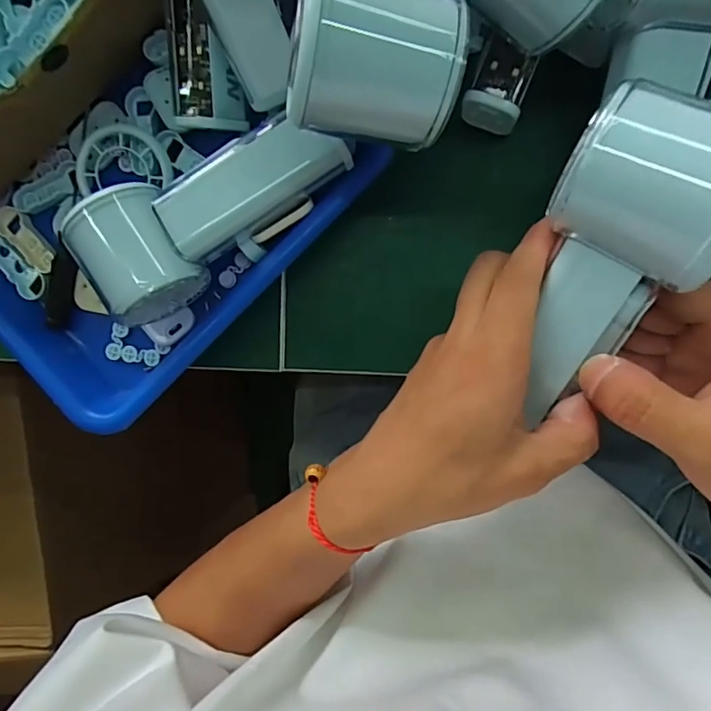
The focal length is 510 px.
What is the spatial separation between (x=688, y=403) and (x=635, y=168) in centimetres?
8.6

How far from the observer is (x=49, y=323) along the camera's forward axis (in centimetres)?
31.2

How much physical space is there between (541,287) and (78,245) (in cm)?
22.6

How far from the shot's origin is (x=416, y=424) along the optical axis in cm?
21.2

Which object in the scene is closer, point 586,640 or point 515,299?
point 515,299

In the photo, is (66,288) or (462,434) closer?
(462,434)

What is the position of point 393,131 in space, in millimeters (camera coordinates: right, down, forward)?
(15, -86, 196)

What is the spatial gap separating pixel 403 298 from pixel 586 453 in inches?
5.61

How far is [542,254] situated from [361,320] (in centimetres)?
13.1

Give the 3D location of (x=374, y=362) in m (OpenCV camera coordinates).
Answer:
(0.011, 0.004, 0.312)

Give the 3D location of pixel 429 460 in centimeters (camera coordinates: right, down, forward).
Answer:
(2.9, 4.2, 20.3)

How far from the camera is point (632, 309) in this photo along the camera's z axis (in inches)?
7.66

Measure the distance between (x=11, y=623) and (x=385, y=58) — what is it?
766 mm

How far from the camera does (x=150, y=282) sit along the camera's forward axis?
260mm

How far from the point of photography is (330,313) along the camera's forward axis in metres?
0.312

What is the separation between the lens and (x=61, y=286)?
0.312 metres

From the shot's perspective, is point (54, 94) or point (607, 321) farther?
point (54, 94)

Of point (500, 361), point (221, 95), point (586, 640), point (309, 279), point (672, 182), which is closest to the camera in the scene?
point (672, 182)

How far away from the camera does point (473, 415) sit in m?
0.197

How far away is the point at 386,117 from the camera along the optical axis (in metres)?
0.192

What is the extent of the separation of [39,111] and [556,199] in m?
0.277

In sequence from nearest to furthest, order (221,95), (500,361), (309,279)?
(500,361), (221,95), (309,279)

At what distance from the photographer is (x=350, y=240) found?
0.997 ft
